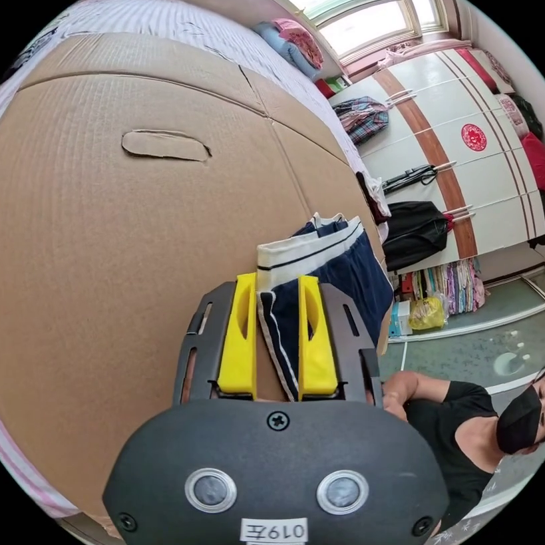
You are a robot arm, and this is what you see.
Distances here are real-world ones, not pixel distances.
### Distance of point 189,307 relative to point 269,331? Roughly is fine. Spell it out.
Ten centimetres

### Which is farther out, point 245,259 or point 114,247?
Point 245,259

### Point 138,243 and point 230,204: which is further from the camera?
Point 230,204

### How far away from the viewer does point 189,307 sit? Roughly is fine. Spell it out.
Seventeen centimetres

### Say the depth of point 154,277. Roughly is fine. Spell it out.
Fifteen centimetres

